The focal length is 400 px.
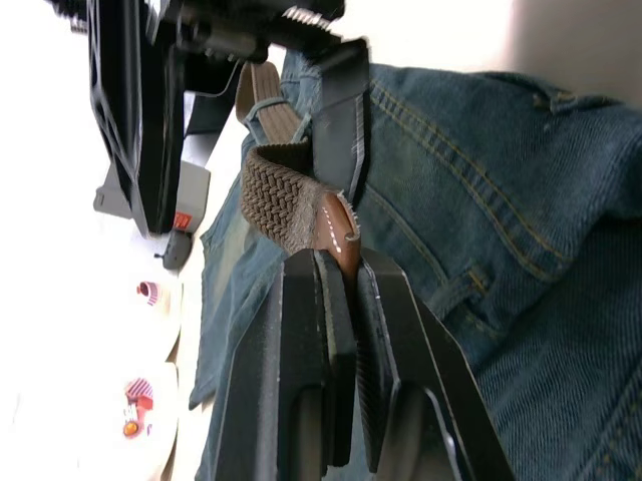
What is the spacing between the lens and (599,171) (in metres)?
0.107

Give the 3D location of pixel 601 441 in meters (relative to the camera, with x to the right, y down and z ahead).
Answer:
(0.071, 0.051, 0.096)

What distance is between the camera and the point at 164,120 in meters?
0.123

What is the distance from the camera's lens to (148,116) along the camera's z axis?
12.0 cm

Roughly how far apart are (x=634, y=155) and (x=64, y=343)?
29.32 inches

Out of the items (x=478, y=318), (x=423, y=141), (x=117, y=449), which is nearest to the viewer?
(x=478, y=318)

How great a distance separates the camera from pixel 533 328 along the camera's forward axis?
0.120 meters

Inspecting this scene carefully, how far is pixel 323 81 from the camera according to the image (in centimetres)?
15.3

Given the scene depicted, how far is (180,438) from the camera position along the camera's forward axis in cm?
48.3

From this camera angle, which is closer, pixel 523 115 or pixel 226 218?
pixel 523 115

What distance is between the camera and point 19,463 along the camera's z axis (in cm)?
51.3

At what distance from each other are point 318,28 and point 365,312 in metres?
0.113

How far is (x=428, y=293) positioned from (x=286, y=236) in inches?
2.53

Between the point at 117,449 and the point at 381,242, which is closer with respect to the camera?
the point at 381,242

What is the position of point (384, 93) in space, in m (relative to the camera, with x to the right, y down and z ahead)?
(0.038, -0.082, 0.222)

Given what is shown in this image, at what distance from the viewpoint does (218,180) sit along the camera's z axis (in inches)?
27.35

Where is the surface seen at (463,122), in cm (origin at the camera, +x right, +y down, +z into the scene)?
(6.1, -4.8, 16.2)

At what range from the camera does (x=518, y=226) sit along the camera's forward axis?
129mm

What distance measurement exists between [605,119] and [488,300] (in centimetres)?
6.4

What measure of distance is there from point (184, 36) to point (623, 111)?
0.127 m

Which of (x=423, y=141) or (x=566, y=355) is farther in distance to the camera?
(x=423, y=141)

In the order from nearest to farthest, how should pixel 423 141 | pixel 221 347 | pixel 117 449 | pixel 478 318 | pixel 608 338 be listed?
1. pixel 608 338
2. pixel 478 318
3. pixel 423 141
4. pixel 221 347
5. pixel 117 449

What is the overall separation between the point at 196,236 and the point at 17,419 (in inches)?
14.81
